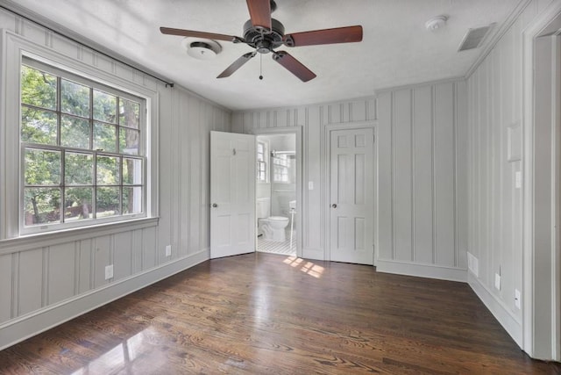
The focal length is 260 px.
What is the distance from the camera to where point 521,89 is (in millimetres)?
1837

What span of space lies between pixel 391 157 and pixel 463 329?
2028mm

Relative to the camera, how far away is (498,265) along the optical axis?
89.4 inches

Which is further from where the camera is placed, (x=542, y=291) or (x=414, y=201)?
(x=414, y=201)

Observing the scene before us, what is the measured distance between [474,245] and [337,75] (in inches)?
95.0

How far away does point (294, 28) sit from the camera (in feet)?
6.92

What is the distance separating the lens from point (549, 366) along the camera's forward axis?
169 centimetres

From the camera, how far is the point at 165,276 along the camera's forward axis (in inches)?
128

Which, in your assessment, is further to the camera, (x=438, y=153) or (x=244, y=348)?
(x=438, y=153)

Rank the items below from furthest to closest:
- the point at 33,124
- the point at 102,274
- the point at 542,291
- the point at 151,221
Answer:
the point at 151,221, the point at 102,274, the point at 33,124, the point at 542,291

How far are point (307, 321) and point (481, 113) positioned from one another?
260 cm

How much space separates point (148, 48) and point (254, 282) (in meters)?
2.67

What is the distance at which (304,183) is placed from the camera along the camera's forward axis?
4.15 m

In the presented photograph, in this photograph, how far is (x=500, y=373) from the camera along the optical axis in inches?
64.4

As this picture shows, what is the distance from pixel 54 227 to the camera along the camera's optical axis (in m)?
2.21

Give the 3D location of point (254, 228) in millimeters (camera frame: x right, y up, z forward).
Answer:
(-439, -699, 4457)

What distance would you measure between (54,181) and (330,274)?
305 cm

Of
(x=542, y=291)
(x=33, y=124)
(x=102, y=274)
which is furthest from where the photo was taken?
(x=102, y=274)

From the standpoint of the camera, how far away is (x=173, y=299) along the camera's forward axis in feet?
8.70

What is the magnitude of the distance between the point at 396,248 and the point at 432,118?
1.69 meters

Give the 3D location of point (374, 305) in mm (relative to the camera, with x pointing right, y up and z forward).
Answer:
(916, -1142, 2553)

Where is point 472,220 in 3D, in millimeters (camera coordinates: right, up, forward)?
(2133, -369, 2910)

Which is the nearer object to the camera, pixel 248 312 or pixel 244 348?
pixel 244 348
